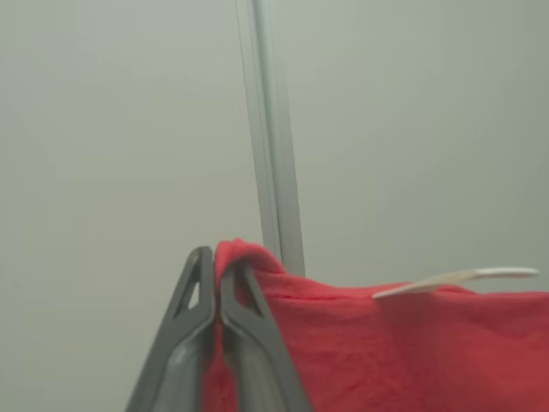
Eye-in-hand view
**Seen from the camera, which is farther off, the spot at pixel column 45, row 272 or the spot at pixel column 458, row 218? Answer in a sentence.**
The spot at pixel column 458, row 218 is the more distant one.

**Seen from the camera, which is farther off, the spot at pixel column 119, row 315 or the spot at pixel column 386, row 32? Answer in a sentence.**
The spot at pixel column 386, row 32 is the more distant one.

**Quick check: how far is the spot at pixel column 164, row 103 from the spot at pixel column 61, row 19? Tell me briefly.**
6.2 inches or so.

